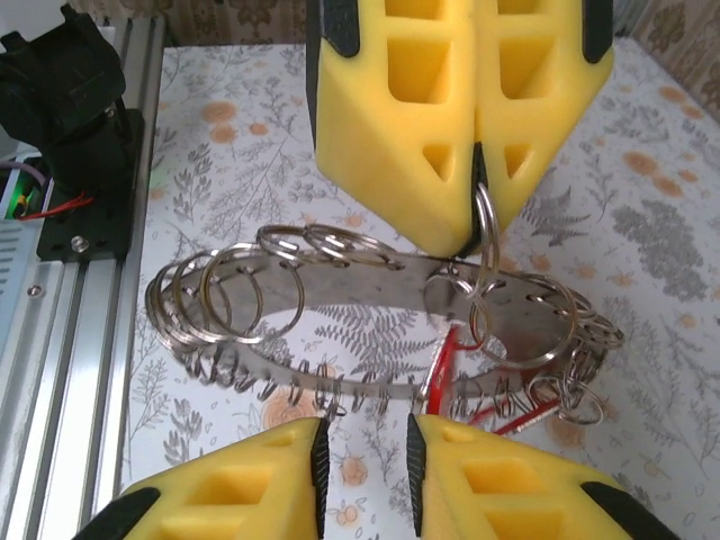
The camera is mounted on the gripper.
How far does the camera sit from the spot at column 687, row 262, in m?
The spot at column 687, row 262 sits 0.432 meters from the camera.
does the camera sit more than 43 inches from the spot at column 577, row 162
Nope
